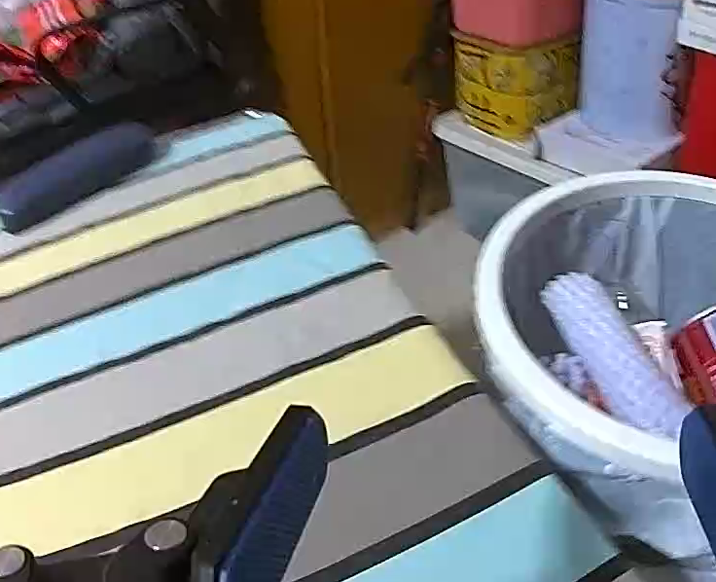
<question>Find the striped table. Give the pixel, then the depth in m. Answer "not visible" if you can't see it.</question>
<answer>[73, 366], 0.298 metres</answer>
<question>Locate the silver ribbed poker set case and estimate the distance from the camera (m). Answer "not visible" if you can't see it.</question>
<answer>not visible</answer>
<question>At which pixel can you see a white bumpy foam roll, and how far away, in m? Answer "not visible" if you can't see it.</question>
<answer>[613, 351], 0.254 metres</answer>
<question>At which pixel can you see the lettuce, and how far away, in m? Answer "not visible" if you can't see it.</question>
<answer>not visible</answer>
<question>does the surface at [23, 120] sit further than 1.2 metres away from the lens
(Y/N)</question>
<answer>N</answer>
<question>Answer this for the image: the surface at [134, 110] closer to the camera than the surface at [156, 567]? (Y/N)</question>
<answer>N</answer>
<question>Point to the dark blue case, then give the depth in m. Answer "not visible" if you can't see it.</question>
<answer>[73, 171], 0.427 metres</answer>
